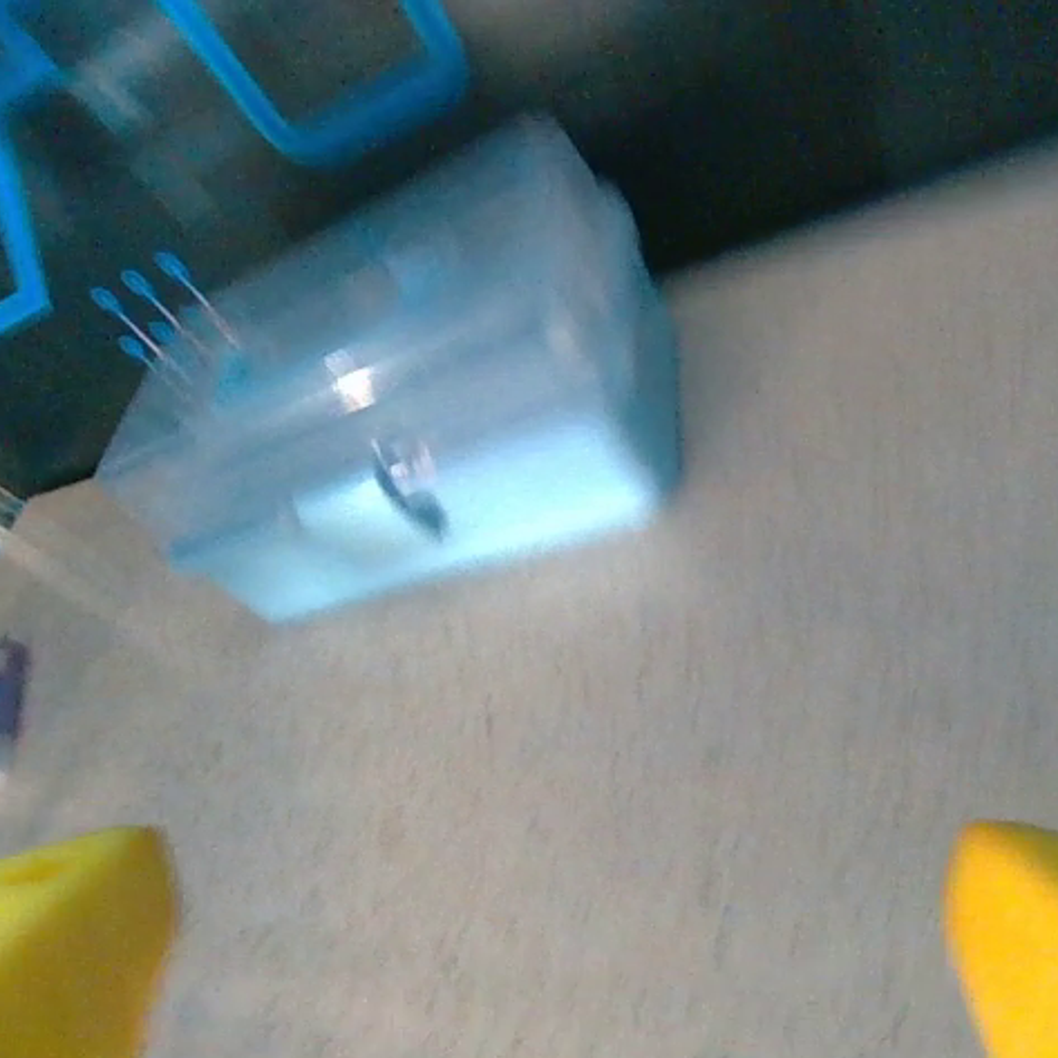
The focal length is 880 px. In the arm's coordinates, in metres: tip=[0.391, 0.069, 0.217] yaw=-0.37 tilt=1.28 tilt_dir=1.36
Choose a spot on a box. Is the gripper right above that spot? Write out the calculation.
Box: pixel (419, 473)
Where the gripper would land: below the picture
Offset right in the picture ≈ -0.118 m
Offset up in the picture ≈ 0.242 m
Picture right, in the arm's axes = (cos(yaw), sin(yaw)) = (cos(-0.37), sin(-0.37)) = (0.932, -0.362)
Picture up, in the arm's axes = (-sin(yaw), cos(yaw)) = (0.362, 0.932)
Move = offset right * picture right + offset up * picture up = -0.118 * (0.932, -0.362) + 0.242 * (0.362, 0.932) = (-0.022, 0.268) m
Target = tip + move = (0.391, 0.069) + (-0.022, 0.268) = (0.369, 0.337) m
Distance to move = sqrt((-0.022)^2 + 0.268^2) = 0.269 m
Lined up (within 0.02 m)? 0.269 >= 0.02, so no
